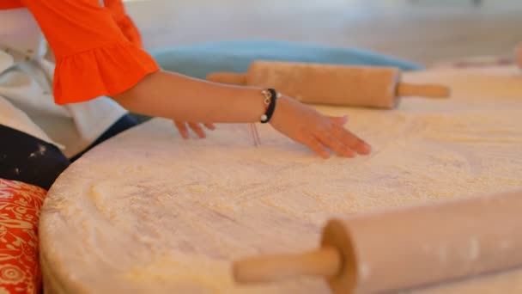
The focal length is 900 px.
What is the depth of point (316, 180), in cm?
116.8
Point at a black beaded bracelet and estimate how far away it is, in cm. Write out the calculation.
Pixel: (269, 104)
Edge pixels: (265, 123), (272, 88)
Size in pixels = √((272 - 265)² + (123 - 88)²) = 36 px
True size ≈ 4.9 cm
Depth = focal length · true size / size in pixels = 900 · 4.9 / 36 = 122.5 cm
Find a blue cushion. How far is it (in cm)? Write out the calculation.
Pixel: (264, 51)
Edge pixels: (155, 56), (421, 66)
Size in pixels = √((421 - 155)² + (66 - 56)²) = 266 px
True size ≈ 57.8 cm
Depth = focal length · true size / size in pixels = 900 · 57.8 / 266 = 195.6 cm
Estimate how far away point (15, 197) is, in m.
1.170
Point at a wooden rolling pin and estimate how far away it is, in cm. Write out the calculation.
Pixel: (332, 83)
Edge pixels: (209, 75), (449, 94)
Size in pixels = √((449 - 209)² + (94 - 75)²) = 241 px
True size ≈ 40.4 cm
Depth = focal length · true size / size in pixels = 900 · 40.4 / 241 = 150.9 cm
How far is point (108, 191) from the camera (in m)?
1.146
